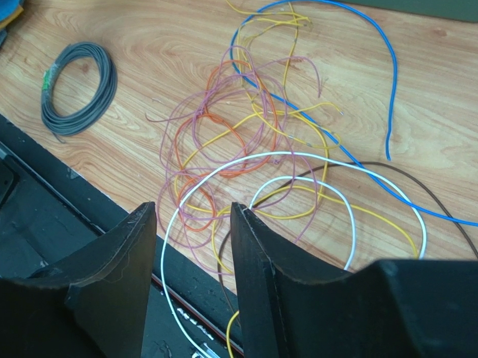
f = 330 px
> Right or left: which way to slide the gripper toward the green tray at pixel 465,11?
right
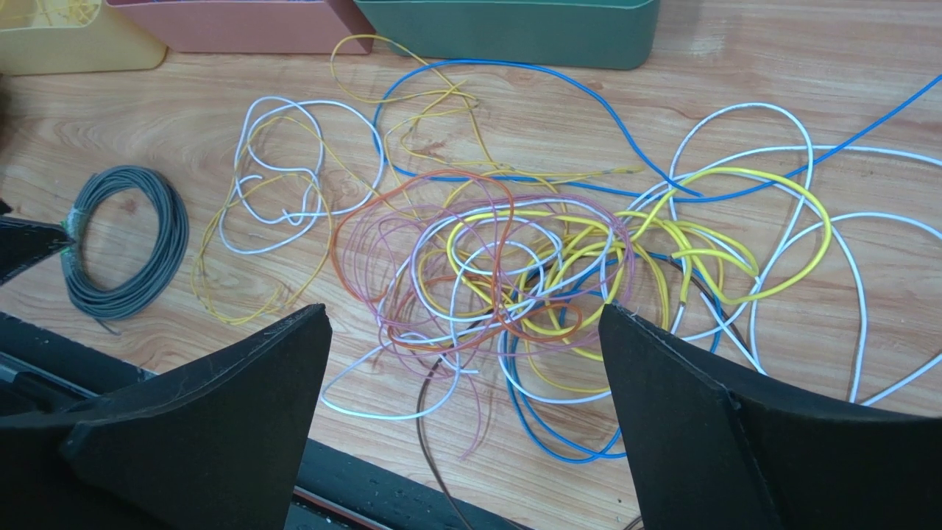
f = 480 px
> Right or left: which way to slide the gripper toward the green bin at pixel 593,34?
right
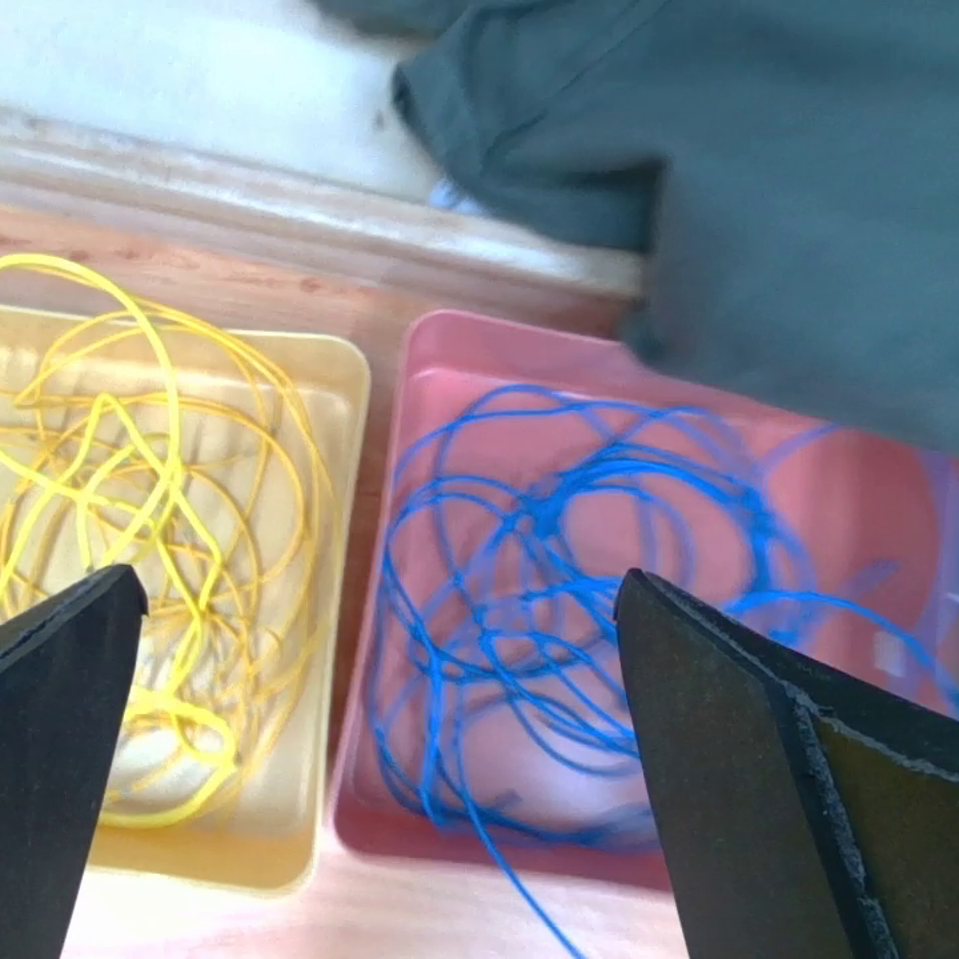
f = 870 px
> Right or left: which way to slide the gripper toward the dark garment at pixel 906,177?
right
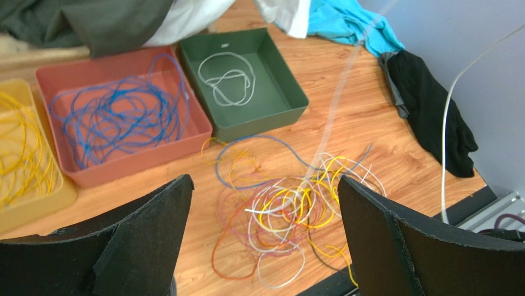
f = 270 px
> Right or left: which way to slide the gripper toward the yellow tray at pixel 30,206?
left
